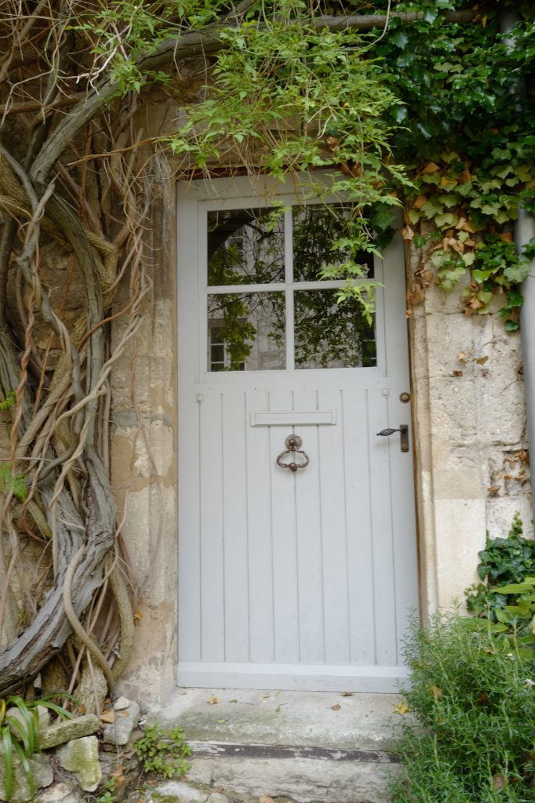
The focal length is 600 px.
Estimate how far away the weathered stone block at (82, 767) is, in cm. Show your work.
Endpoints: (90, 735), (90, 792)
True span ≈ 19.6 cm
Apparent span = 792 − 735 = 57 px
Distance = focal length × true span / apparent span = 600 × 19.6 / 57 = 206.3 cm
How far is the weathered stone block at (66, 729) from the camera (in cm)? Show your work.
Endpoints: (39, 740), (99, 720)
True span ≈ 22.2 cm
Apparent span = √((99 − 39)² + (740 − 720)²) = 63 px
Distance = focal length × true span / apparent span = 600 × 22.2 / 63 = 211.4 cm
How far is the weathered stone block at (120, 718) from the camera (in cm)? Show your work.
Endpoints: (132, 700), (112, 744)
True span ≈ 18.0 cm
Apparent span = √((132 − 112)² + (744 − 700)²) = 48 px
Distance = focal length × true span / apparent span = 600 × 18.0 / 48 = 225.0 cm
